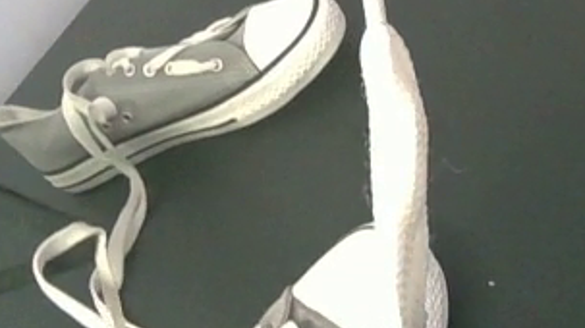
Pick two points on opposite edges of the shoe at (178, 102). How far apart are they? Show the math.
Actual span ~ 6.5 cm
Edges: (157, 49), (194, 140)
Span in pixels = sqrt((194 - 157)**2 + (140 - 49)**2) = 98 px
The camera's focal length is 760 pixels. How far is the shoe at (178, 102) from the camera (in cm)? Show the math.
Distance = focal length * actual span / span in pixels = 760 * 6.5 / 98 = 50.4 cm
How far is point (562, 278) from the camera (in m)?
0.336
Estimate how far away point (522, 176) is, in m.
0.378
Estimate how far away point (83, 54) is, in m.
0.672
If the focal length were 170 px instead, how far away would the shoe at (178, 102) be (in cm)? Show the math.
Distance = focal length * actual span / span in pixels = 170 * 6.5 / 98 = 11.3 cm
